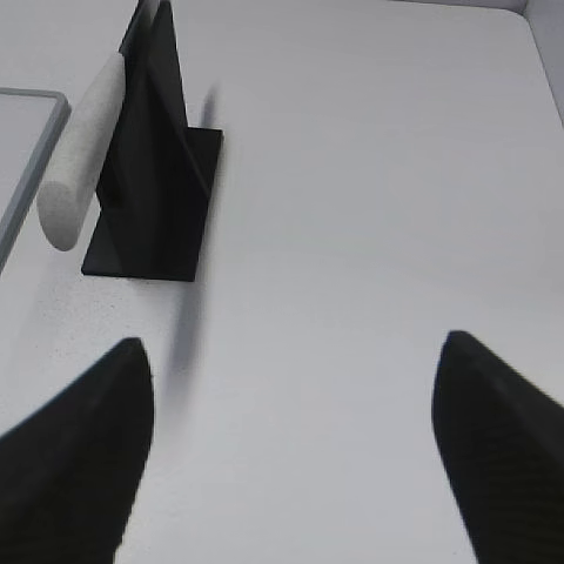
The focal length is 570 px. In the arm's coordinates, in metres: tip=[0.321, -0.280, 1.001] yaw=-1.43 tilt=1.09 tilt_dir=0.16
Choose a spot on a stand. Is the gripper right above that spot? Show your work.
Stand: at (154, 176)
Going straight down, the gripper lands: below the picture
Offset right in the picture: about -0.100 m
Offset up in the picture: about 0.231 m
Picture right, in the arm's axes = (cos(yaw), sin(yaw)) = (cos(-1.43), sin(-1.43)) = (0.140, -0.990)
Picture up, in the arm's axes = (-sin(yaw), cos(yaw)) = (0.990, 0.140)
Move = offset right * picture right + offset up * picture up = -0.100 * (0.140, -0.990) + 0.231 * (0.990, 0.140) = (0.215, 0.131) m
Target = tip + move = (0.321, -0.280) + (0.215, 0.131) = (0.536, -0.149) m
Distance to move = sqrt(0.215^2 + 0.131^2) = 0.252 m
Lined up (within 0.02 m)? 0.252 >= 0.02, so no
